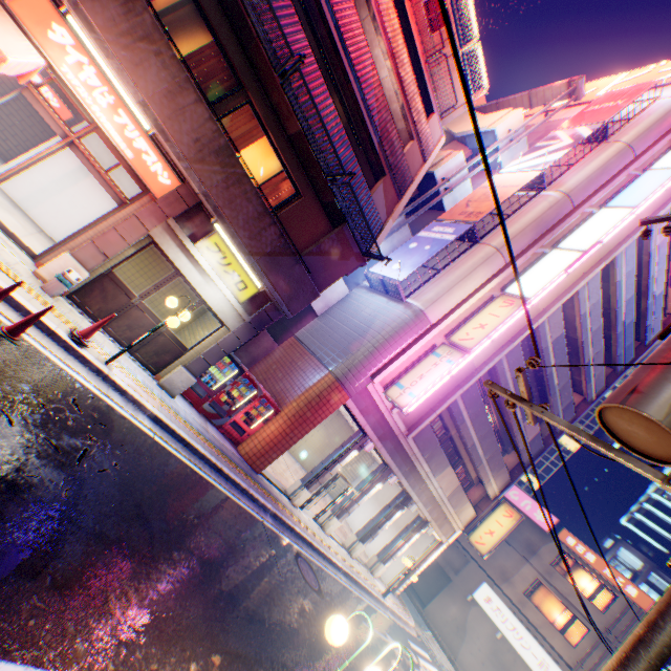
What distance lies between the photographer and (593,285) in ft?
59.8

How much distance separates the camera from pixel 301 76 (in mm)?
7105

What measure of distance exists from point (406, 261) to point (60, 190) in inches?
498

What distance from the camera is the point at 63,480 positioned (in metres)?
4.80

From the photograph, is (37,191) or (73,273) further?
(37,191)

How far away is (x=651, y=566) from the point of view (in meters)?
42.4

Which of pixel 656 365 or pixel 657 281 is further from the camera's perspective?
pixel 657 281

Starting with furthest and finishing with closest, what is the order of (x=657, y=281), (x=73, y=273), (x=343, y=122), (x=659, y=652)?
1. (x=657, y=281)
2. (x=343, y=122)
3. (x=73, y=273)
4. (x=659, y=652)

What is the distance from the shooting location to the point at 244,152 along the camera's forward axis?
388 inches

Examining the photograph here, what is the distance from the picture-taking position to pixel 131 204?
28.7 feet

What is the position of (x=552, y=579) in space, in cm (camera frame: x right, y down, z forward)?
(1603, 1805, 2484)

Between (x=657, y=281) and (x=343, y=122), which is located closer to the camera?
(x=343, y=122)

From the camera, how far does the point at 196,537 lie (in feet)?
22.1

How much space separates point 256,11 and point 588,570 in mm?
35656

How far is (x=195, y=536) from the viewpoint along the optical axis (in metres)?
6.72

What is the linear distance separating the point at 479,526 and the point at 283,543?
1509cm

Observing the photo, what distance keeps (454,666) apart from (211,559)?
2616 centimetres

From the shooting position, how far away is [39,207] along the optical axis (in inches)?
395

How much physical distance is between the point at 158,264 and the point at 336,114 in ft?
24.7

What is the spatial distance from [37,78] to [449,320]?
16860 millimetres

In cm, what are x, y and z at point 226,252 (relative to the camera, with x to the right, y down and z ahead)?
(-309, -237, 955)

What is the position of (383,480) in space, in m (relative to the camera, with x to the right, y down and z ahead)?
(2.30, 6.99, 16.16)

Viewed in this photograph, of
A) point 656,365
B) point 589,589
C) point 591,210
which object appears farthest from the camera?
point 589,589
